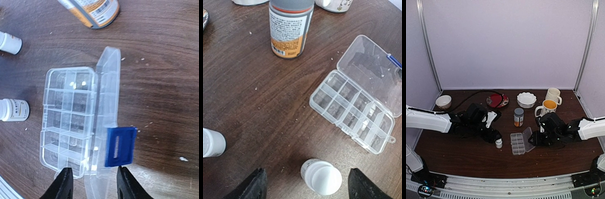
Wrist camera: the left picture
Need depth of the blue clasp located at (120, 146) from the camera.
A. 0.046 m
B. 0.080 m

B. 0.080 m

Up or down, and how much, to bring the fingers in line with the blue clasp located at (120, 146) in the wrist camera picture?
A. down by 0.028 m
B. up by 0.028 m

B. up by 0.028 m

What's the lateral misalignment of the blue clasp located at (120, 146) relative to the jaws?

Right by 0.015 m

